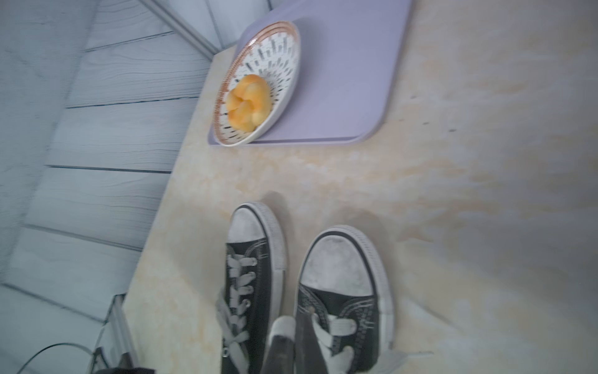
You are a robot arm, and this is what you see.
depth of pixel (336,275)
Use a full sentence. In this image, the depth of pixel (336,275) is roughly 0.177 metres.
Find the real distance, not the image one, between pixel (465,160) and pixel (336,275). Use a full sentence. From pixel (465,160) to pixel (336,275) it is 0.136 metres.
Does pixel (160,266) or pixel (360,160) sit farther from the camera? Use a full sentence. Of pixel (160,266) and pixel (360,160), the more distant from the viewpoint is pixel (160,266).
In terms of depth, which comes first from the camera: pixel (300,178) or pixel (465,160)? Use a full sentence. Out of pixel (300,178) and pixel (465,160), closest to the camera is pixel (465,160).
